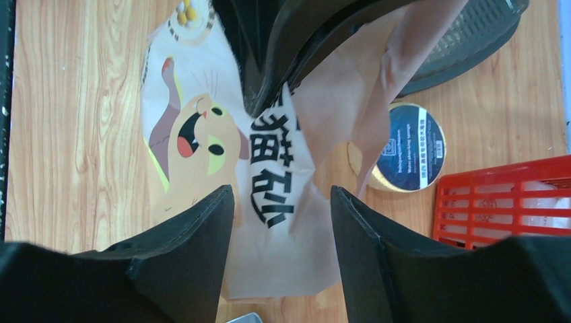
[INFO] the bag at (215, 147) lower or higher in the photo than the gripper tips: higher
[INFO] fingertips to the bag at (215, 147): 5.8cm
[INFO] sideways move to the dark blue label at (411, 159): right by 14.7cm
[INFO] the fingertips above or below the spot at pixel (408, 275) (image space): above
